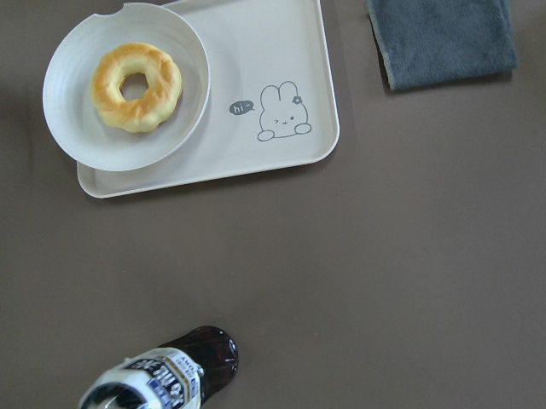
Q: How much more depth does point [49, 21] have than point [478, 294]? Answer in a sentence.
A: The range offset of point [49, 21] beyond point [478, 294] is 14.6cm.
Q: Estimate depth: point [307, 169]. Answer in a sentence.
A: The camera depth at point [307, 169] is 42.1cm.
Q: What's the difference between how far point [13, 250] is and how far point [384, 392] is from the camera? Answer in a sentence.
A: With point [384, 392] set to zero depth, point [13, 250] sits at 10.7cm.
Q: Distance of point [421, 276] from the lens? Answer in a sentence.
A: In this image, the depth of point [421, 276] is roughly 38.4cm.
Q: Point [421, 276] to point [384, 392], how far? Tell me briefly.
A: Straight-line distance, point [421, 276] to point [384, 392]: 11.7cm.
Q: Tell me how far into the scene point [274, 161] sits, measured from the camera. Answer in a sentence.
A: The estimated depth of point [274, 161] from the camera is 42.7cm.
